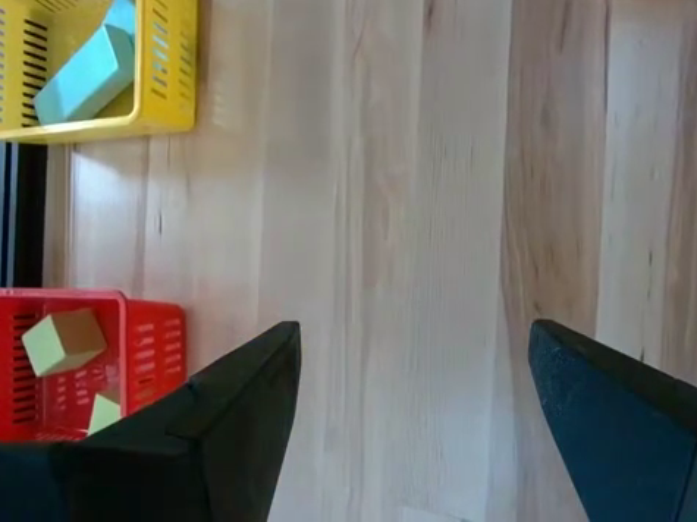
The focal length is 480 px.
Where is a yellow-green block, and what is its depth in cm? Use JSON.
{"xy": [63, 340], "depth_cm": 28.9}
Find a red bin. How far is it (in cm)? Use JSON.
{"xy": [2, 405], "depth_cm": 31.2}
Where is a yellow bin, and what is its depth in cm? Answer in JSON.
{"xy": [18, 32], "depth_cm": 31.4}
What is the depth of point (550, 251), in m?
0.22
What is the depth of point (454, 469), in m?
0.23
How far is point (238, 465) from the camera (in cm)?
7.0
